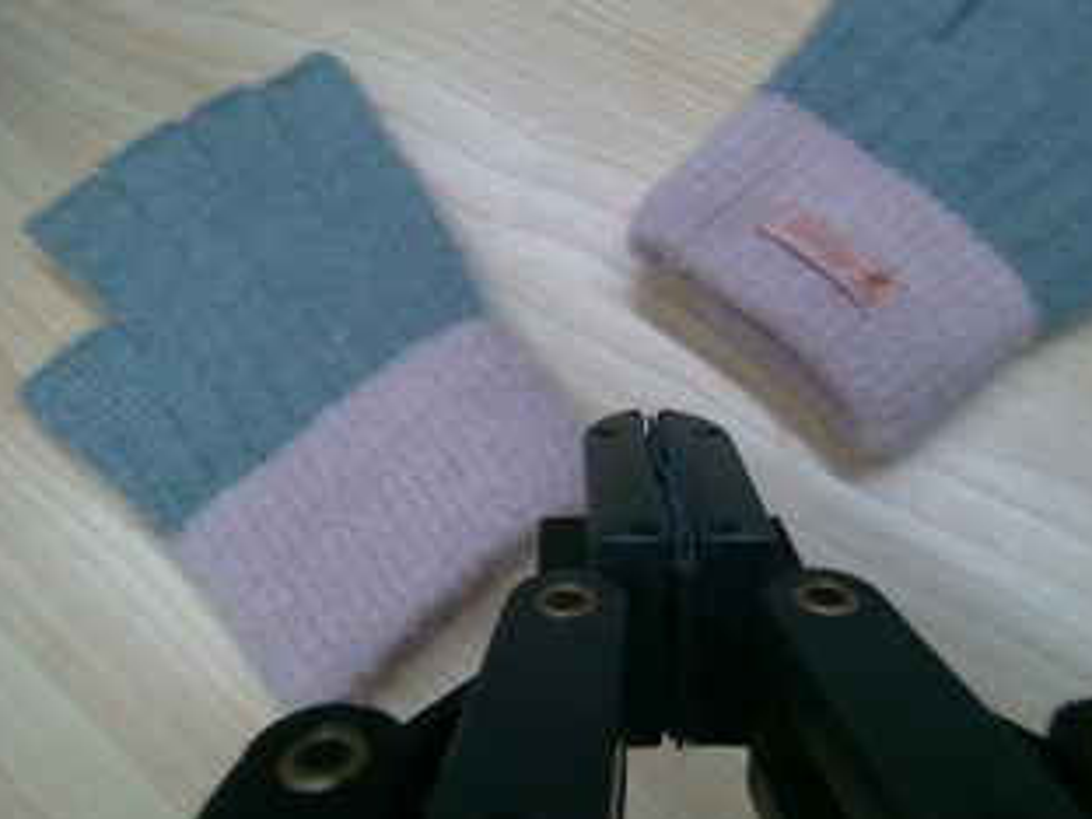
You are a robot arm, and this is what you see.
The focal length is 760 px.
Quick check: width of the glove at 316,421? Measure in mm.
91 mm
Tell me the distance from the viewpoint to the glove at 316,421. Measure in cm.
17.4 cm
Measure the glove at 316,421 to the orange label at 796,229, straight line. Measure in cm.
11.7 cm
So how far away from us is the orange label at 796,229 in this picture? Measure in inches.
6.7 in
